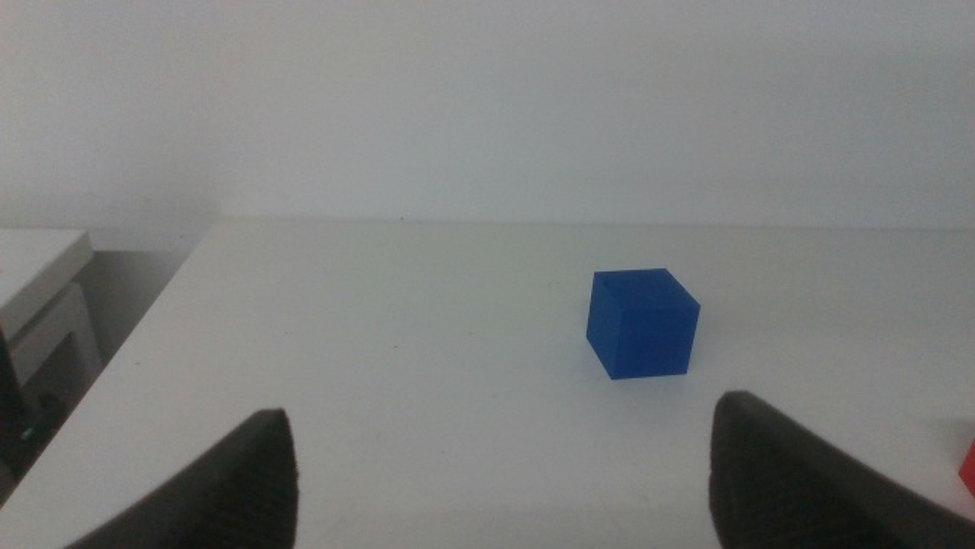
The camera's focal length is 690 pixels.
Operator: How wide should I open the fingers to get around the blue cube in m? Return JSON.
Robot: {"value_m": 0.072}
Operator: which is nearer, the pale cabinet or the blue cube
Return JSON.
Robot: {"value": "blue cube"}
